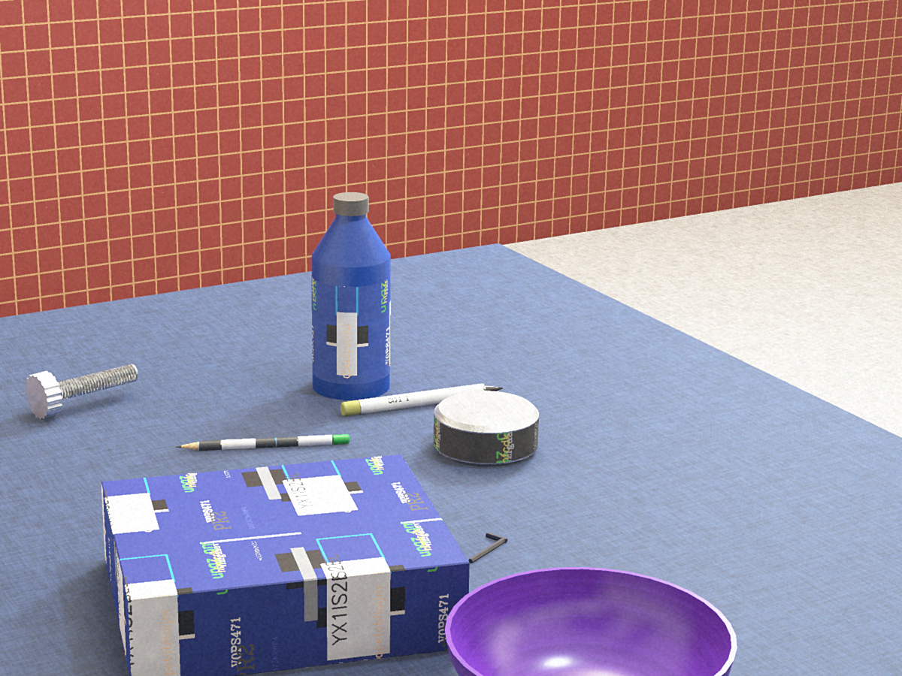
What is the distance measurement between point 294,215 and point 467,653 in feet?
11.40

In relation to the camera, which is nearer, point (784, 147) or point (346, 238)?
point (346, 238)

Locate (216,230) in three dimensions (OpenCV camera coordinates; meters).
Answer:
(-0.570, -0.262, 4.412)

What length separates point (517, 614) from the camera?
113.9 centimetres

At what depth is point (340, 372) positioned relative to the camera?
1.56m

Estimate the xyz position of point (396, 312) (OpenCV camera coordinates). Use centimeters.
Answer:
(-5.4, -2.5, 179.9)

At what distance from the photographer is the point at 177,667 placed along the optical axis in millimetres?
1113

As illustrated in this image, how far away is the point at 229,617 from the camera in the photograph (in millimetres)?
1111

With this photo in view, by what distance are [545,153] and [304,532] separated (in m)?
3.75

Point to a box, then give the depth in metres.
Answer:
(278,567), 1.132 metres

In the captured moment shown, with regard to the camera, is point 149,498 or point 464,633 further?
point 149,498

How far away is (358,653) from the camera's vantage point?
3.753 feet

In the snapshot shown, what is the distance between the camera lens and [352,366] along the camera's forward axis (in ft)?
5.12

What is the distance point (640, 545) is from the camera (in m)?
1.31

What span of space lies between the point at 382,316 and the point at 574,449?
211 millimetres

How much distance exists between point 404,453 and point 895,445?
0.41 m

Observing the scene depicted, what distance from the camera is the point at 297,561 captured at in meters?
1.14

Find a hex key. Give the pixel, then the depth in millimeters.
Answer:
(489, 548), 1295 millimeters

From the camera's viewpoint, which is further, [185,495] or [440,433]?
[440,433]
